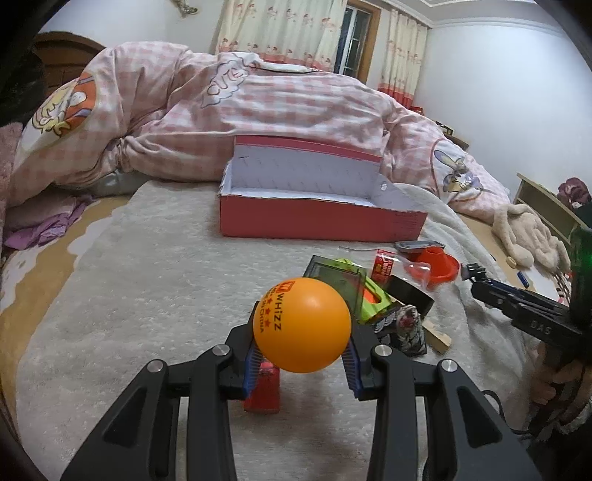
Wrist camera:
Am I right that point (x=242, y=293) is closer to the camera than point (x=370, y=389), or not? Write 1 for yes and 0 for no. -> 0
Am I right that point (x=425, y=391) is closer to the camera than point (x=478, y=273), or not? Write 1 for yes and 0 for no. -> 1
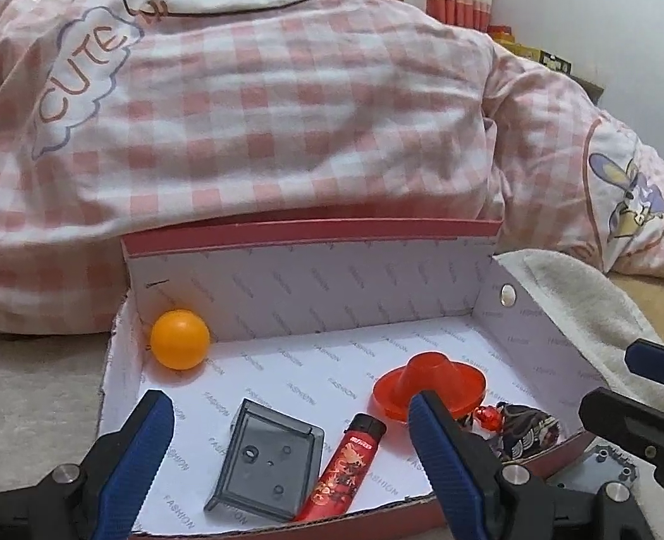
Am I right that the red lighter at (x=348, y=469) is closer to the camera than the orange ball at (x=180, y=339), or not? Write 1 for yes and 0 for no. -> 1
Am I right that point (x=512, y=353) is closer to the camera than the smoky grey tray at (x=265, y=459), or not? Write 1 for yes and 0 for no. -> 0
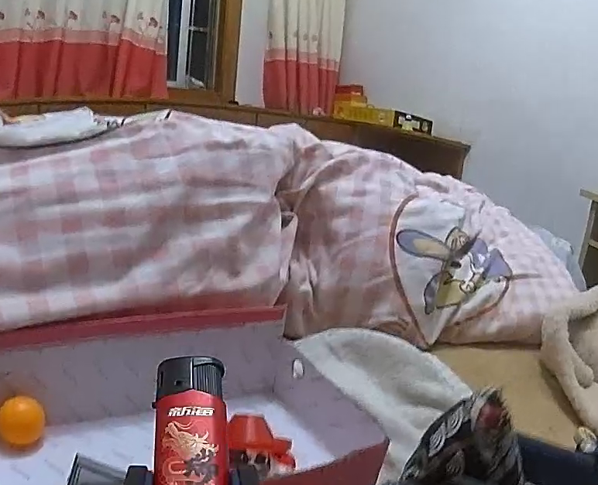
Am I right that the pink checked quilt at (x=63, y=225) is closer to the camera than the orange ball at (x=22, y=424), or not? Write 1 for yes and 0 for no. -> 0
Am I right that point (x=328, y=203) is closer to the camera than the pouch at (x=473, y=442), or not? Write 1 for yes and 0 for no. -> 0
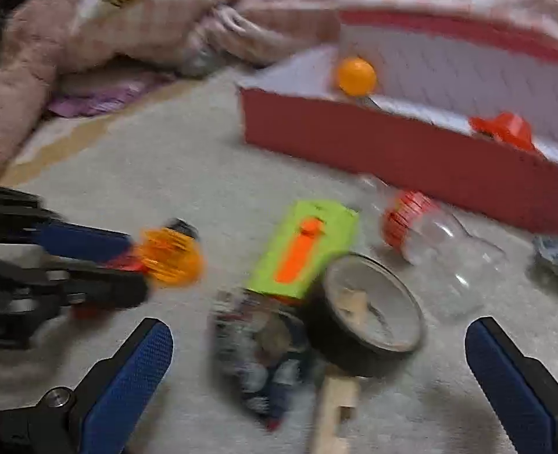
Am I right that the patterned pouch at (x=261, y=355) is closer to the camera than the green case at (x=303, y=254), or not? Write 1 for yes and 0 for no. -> 1
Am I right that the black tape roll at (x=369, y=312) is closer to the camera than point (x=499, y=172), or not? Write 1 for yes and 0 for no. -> 1
